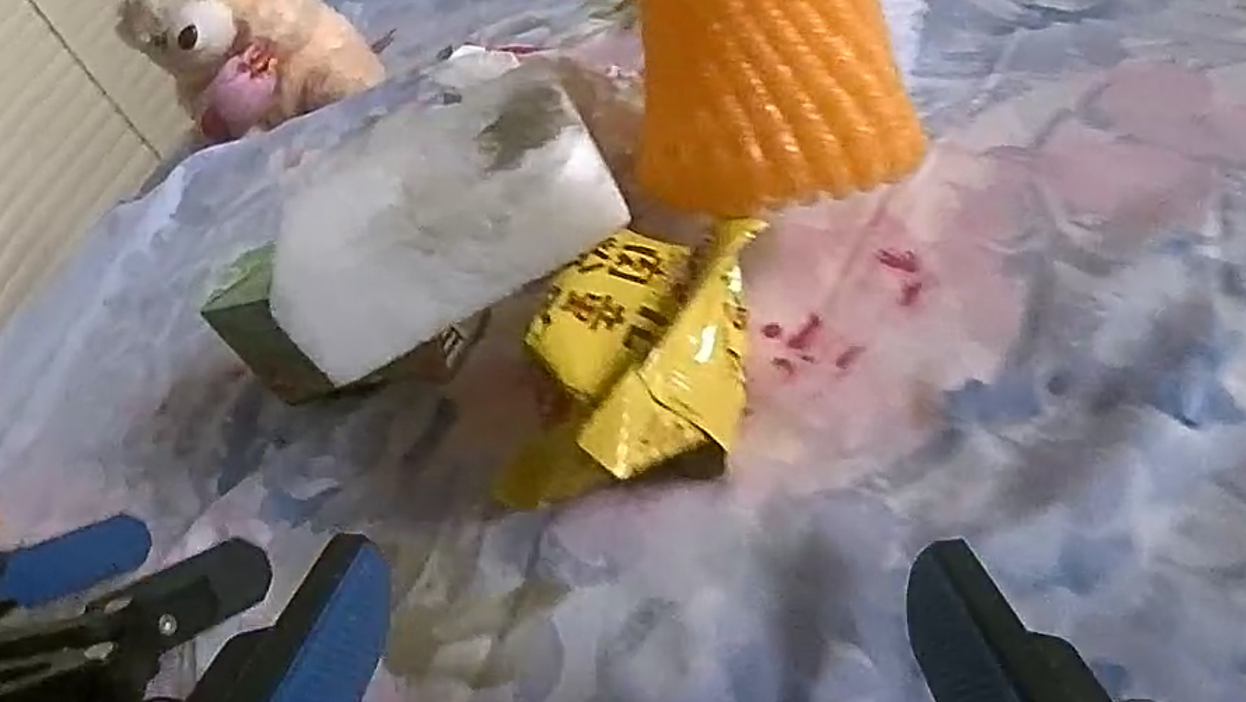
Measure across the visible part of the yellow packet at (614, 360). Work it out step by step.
Real span ≈ 4.6 cm
Edge pixels: (532, 352), (743, 375)
Span in the image = √((743 - 532)² + (375 - 352)²) = 212 px
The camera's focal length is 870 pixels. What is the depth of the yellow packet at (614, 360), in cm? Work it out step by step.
Depth = focal length × real span / span in the image = 870 × 4.6 / 212 = 18.9 cm
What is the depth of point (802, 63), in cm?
17.2
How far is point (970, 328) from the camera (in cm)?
18.3
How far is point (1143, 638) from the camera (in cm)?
12.1
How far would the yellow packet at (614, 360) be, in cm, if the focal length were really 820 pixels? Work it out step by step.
Depth = focal length × real span / span in the image = 820 × 4.6 / 212 = 17.8 cm
